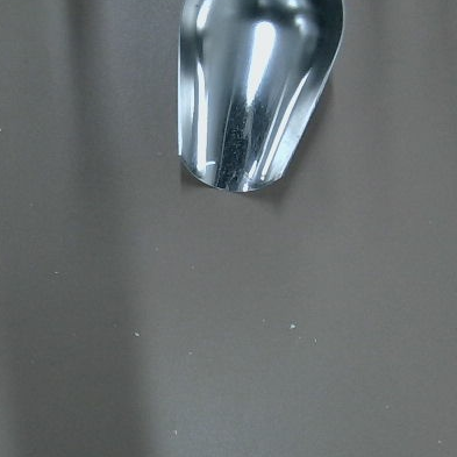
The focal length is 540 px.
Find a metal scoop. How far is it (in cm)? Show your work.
Position in the image: (259, 33)
Endpoints: (178, 83), (325, 83)
Size in the image = 325 - 178 = 147 px
Actual size ≈ 8.9 cm
Distance from the camera = focal length × actual size / size in the image = 540 × 8.9 / 147 = 32.7 cm
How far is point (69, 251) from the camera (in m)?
0.362
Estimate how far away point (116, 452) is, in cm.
35.9
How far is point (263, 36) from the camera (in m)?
0.328
